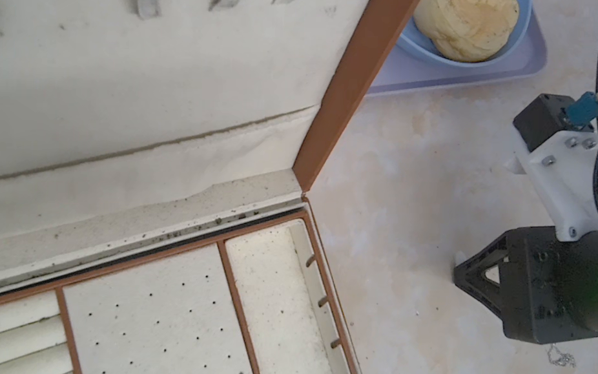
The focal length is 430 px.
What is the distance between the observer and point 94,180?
0.199 metres

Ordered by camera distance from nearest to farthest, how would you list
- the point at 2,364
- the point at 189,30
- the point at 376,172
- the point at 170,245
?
the point at 189,30
the point at 2,364
the point at 170,245
the point at 376,172

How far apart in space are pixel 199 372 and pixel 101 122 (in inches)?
5.25

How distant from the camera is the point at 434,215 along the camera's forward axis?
0.402 m

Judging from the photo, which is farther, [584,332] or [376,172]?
[376,172]

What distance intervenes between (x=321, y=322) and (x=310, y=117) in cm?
11.6

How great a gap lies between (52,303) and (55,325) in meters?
0.010

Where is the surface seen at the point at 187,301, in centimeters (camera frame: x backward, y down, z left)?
(-23.2, 6.0, 6.3)

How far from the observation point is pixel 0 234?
0.197m

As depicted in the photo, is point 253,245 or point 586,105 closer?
point 253,245

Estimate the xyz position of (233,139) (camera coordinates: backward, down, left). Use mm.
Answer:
(-228, -23, 36)

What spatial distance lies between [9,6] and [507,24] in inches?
16.69

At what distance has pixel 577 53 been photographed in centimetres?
54.7

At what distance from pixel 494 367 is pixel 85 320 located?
332 mm

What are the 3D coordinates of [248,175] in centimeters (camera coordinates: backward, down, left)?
(-26.8, -0.6, 3.3)

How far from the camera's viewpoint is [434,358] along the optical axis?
0.367m

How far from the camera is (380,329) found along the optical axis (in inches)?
13.83

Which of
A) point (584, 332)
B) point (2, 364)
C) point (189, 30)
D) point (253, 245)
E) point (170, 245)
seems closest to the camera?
point (189, 30)

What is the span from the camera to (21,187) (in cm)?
17.9

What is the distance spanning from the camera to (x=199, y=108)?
196 millimetres

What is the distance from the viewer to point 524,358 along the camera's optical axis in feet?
1.334

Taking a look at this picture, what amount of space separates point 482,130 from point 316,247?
25.1 centimetres

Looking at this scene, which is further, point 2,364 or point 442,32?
point 442,32
